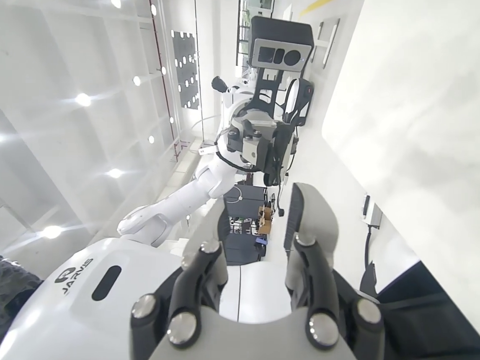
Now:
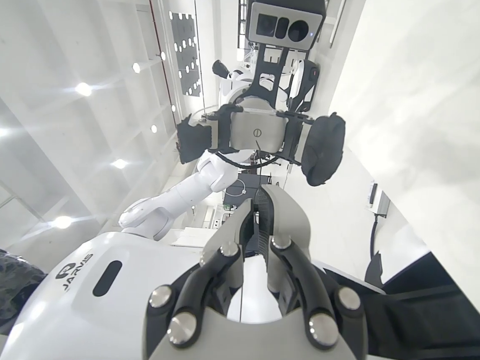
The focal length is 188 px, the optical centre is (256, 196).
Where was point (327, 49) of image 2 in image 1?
[320, 69]
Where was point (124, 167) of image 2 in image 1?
[119, 177]
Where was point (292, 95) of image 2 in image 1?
[287, 110]
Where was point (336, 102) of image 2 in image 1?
[329, 117]
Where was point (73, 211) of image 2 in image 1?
[64, 221]
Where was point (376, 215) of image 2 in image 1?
[370, 226]
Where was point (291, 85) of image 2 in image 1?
[287, 101]
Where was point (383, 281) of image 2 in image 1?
[377, 291]
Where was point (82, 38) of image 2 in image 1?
[85, 51]
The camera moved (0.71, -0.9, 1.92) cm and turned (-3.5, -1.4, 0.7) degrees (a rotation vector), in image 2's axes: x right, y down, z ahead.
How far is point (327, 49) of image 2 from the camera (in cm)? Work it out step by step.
Same point in image 1: (320, 69)
Lens distortion: small
With the camera's turn undone = (320, 69) rotated by (3.5, 1.4, -0.7) degrees = (326, 49)
Shift in x = 326 − 327 = -1 px, too small to triangulate
Depth by eye ≈ 237.1 cm
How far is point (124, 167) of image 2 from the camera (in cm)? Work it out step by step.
Same point in image 1: (119, 177)
Lens distortion: small
With the camera's turn undone = (119, 177) rotated by (3.5, 1.4, -0.7) degrees = (125, 167)
Shift in x = 125 − 124 = 1 px, too small to triangulate
Depth by eye ≈ 536.4 cm
